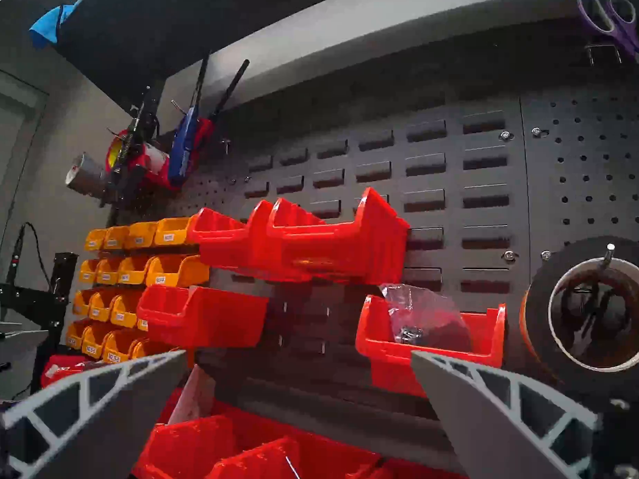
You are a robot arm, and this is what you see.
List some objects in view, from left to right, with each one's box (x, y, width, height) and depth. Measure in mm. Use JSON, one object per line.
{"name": "blue cloth", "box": [29, 0, 51, 49], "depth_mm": 652}
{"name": "yellow plastic bin", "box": [65, 319, 27, 31], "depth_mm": 705}
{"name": "yellow plastic bin", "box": [79, 259, 20, 25], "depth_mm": 759}
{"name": "yellow plastic bin", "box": [82, 321, 34, 38], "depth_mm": 690}
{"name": "yellow plastic bin", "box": [85, 228, 22, 23], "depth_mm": 748}
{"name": "yellow plastic bin", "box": [95, 257, 28, 28], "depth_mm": 710}
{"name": "yellow plastic bin", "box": [110, 290, 33, 39], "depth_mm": 645}
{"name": "yellow plastic bin", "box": [118, 254, 38, 31], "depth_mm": 661}
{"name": "yellow plastic bin", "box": [124, 221, 34, 28], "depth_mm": 635}
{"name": "red plastic bin", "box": [136, 285, 132, 64], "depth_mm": 398}
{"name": "yellow plastic bin", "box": [145, 255, 65, 32], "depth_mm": 619}
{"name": "yellow plastic bin", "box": [153, 217, 39, 30], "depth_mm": 573}
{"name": "red plastic bin", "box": [355, 295, 151, 102], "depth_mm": 242}
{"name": "clear plastic bag", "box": [380, 284, 92, 68], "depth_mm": 290}

